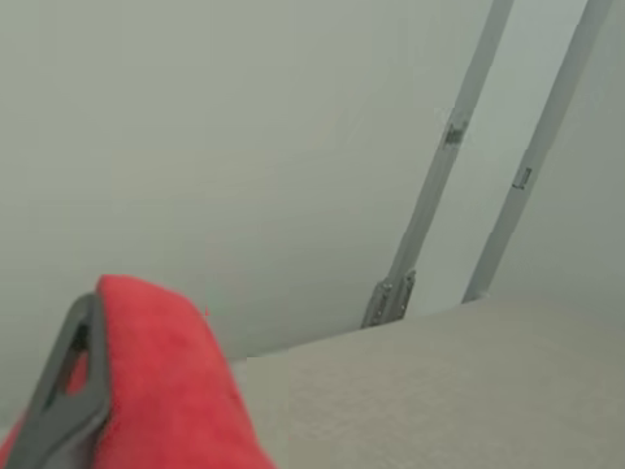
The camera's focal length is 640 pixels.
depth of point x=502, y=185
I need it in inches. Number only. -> 46.1
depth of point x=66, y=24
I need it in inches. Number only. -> 22.2
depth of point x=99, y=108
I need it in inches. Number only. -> 24.7
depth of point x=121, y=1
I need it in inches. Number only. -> 23.5
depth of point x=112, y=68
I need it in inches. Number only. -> 24.4
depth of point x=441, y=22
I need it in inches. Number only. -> 39.8
